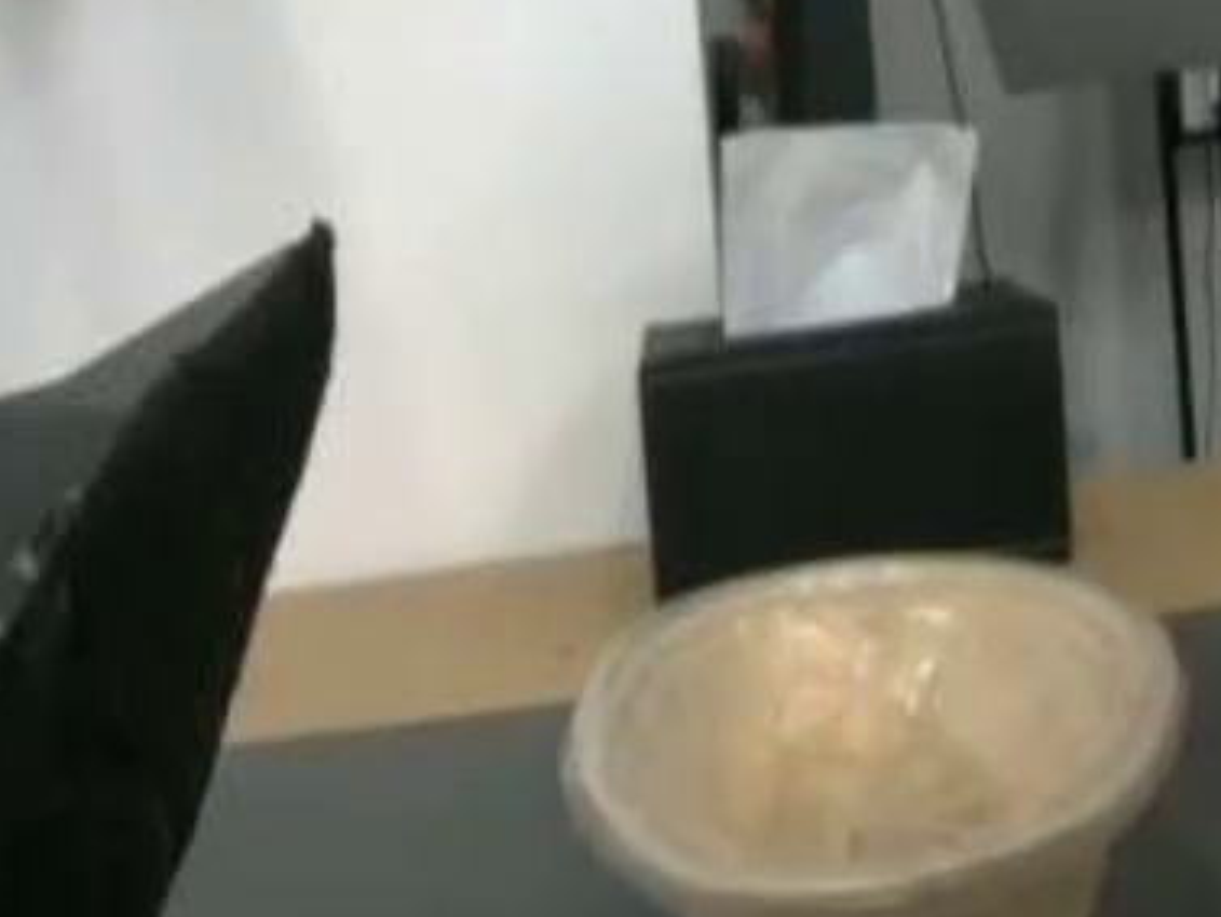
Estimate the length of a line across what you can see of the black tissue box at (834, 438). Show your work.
Physical span ≈ 19.3 cm
Edge pixels: (646, 456), (1062, 417)
Span in pixels = sqrt((1062 - 646)^2 + (456 - 417)^2) = 418 px
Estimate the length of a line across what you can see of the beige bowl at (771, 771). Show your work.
Physical span ≈ 13.6 cm
Edge pixels: (584, 696), (1092, 901)
Span in pixels = sqrt((1092 - 584)^2 + (901 - 696)^2) = 548 px
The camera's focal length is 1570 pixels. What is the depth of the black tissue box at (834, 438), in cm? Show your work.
Depth = focal length * physical span / span in pixels = 1570 * 19.3 / 418 = 72.5 cm
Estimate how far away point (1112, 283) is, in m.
3.01
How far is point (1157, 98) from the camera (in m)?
2.78
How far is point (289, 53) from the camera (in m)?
0.86
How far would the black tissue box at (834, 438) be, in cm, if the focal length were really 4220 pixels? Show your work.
Depth = focal length * physical span / span in pixels = 4220 * 19.3 / 418 = 194.8 cm
